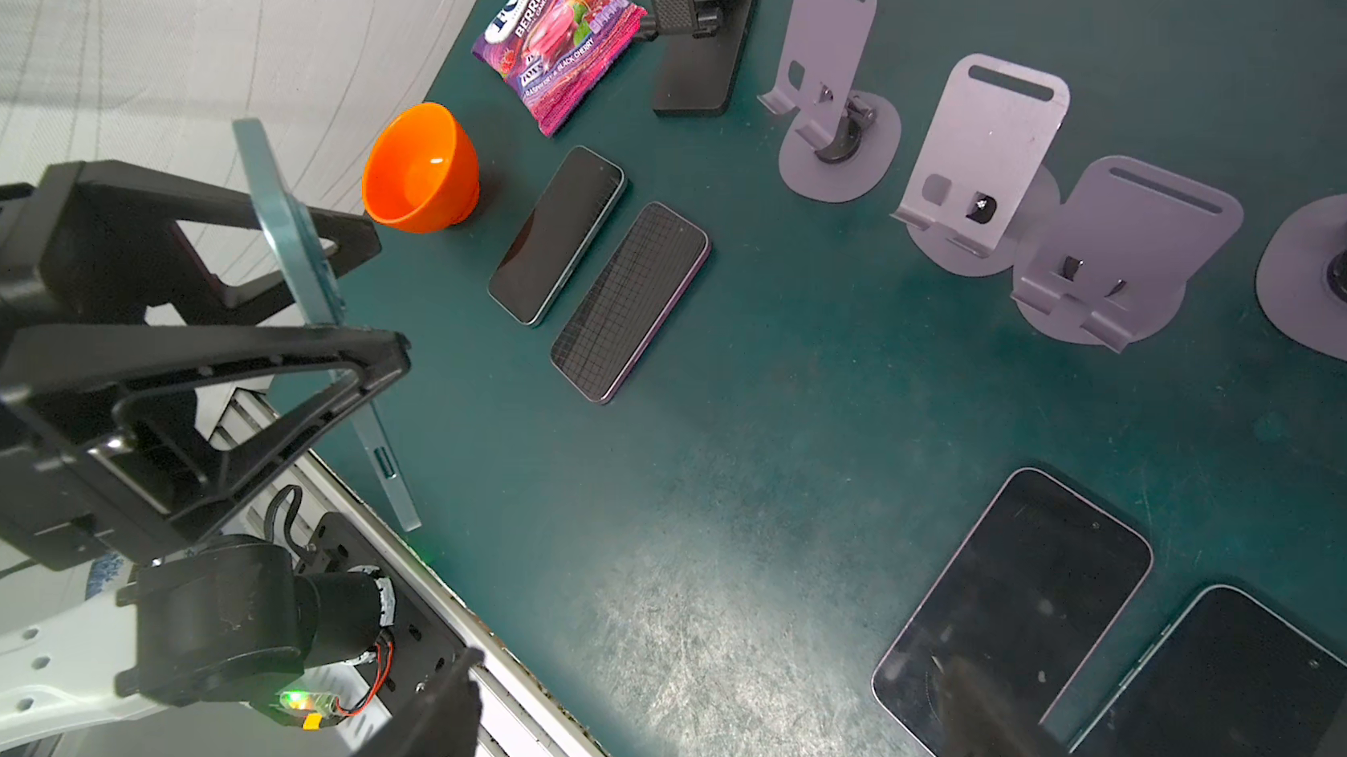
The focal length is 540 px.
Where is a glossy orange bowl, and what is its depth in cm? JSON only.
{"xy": [421, 167], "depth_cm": 51.5}
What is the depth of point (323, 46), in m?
0.539
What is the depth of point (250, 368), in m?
0.150
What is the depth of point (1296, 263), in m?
0.278
